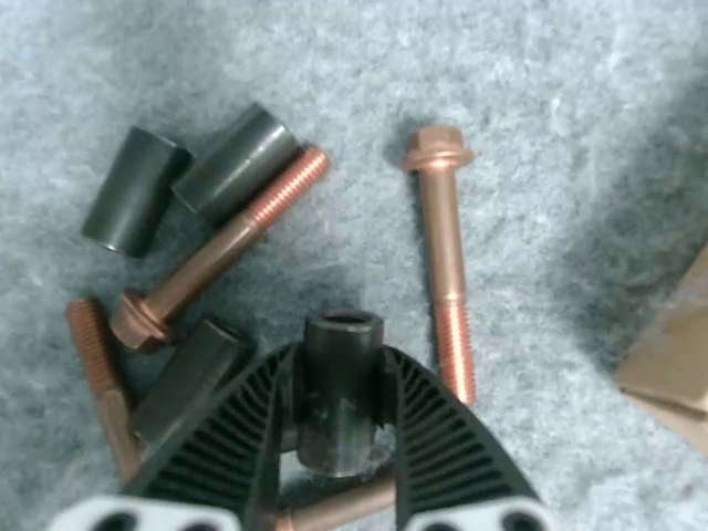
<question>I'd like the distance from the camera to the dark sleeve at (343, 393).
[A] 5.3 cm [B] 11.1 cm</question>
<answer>[B]</answer>
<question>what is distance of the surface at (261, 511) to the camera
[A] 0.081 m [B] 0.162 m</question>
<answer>[A]</answer>
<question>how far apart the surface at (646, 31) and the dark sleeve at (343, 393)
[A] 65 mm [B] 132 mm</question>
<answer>[B]</answer>
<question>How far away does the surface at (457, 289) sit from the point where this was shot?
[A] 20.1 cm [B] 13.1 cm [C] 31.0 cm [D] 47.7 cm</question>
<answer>[B]</answer>
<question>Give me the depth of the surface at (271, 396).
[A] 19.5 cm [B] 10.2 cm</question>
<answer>[B]</answer>
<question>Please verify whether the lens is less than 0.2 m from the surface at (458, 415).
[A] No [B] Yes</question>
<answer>[B]</answer>
